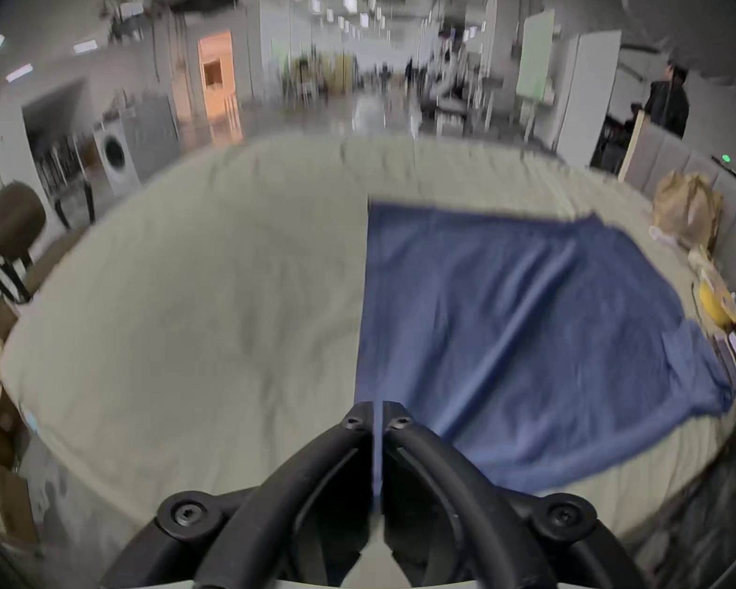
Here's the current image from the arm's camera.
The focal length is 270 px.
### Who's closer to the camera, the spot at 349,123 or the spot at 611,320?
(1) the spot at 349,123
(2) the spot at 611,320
(2) the spot at 611,320

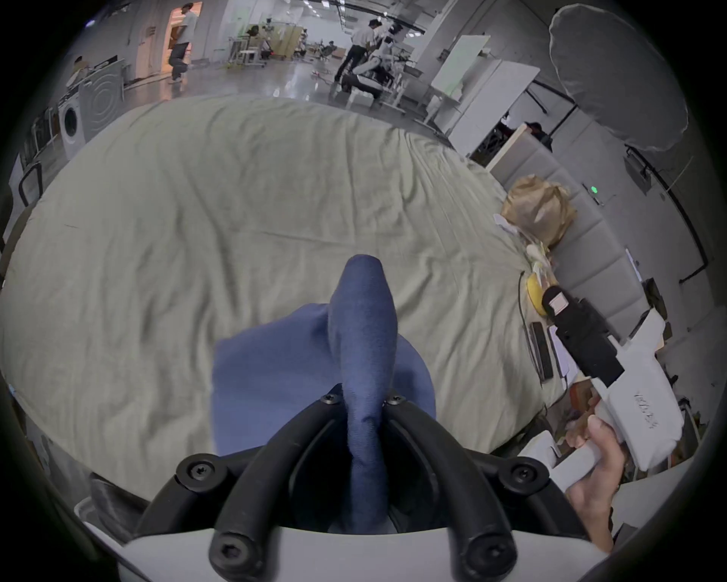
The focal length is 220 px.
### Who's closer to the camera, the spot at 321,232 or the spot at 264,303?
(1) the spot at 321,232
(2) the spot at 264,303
(2) the spot at 264,303

